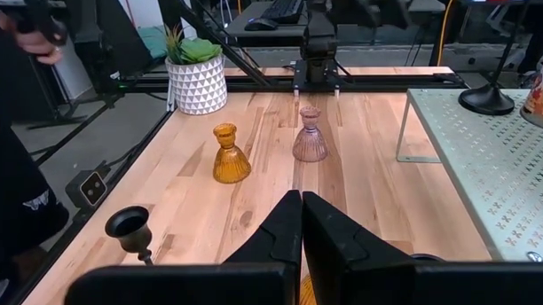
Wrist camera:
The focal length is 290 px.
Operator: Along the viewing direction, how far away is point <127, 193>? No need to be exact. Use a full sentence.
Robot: The image puts point <127, 193> at a depth of 51 centimeters.
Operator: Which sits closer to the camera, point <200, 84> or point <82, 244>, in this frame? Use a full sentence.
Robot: Of point <200, 84> and point <82, 244>, nearest the camera position is point <82, 244>.
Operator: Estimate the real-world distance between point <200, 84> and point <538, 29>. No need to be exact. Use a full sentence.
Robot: A string stretched from point <200, 84> to point <538, 29> would measure 290 centimeters.
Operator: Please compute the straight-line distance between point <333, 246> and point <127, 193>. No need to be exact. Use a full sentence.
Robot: The actual distance between point <333, 246> and point <127, 193> is close to 52 centimeters.
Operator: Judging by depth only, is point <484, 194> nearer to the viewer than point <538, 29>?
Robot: yes
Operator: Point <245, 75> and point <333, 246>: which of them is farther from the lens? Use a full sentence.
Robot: Out of point <245, 75> and point <333, 246>, the one further from the camera is point <245, 75>.
